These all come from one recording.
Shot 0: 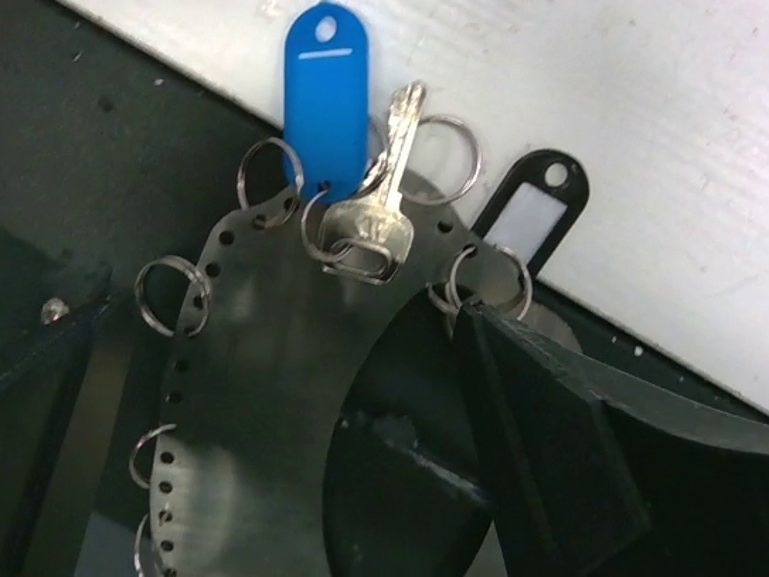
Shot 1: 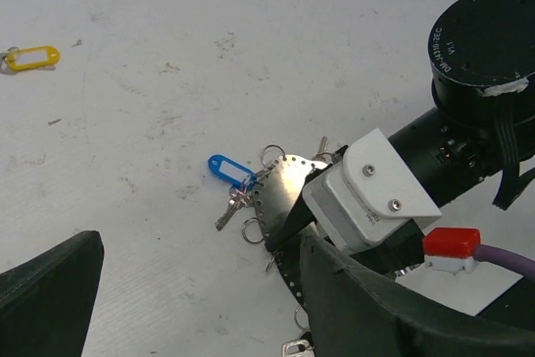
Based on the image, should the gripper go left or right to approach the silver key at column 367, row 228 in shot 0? Right
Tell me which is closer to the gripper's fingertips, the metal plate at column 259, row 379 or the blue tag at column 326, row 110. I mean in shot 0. The metal plate
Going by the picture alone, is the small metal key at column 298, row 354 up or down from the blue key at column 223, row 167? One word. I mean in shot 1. Down
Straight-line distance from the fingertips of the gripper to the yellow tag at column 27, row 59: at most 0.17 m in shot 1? No
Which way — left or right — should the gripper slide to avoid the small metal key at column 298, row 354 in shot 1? Left
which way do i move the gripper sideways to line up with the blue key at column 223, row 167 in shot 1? Right
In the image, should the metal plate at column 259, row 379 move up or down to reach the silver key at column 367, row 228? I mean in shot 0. Up
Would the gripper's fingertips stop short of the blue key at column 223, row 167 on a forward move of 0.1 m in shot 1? Yes
